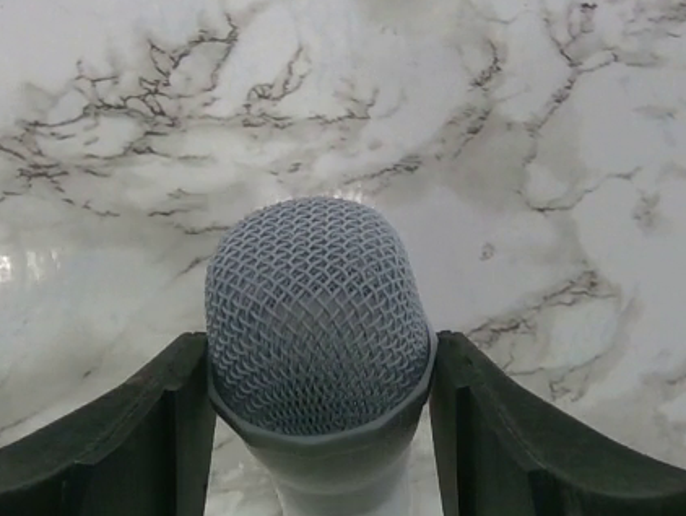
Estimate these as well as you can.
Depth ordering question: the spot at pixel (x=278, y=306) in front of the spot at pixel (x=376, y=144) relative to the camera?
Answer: yes
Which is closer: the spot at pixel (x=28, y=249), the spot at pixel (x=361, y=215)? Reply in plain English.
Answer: The spot at pixel (x=361, y=215) is the nearer one.
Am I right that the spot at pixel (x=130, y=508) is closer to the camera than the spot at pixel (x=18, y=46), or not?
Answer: yes
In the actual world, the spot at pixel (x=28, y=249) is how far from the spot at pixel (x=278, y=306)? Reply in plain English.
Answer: About 13.3 centimetres.
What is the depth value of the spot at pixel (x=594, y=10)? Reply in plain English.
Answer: Somewhere near 26.1 centimetres.
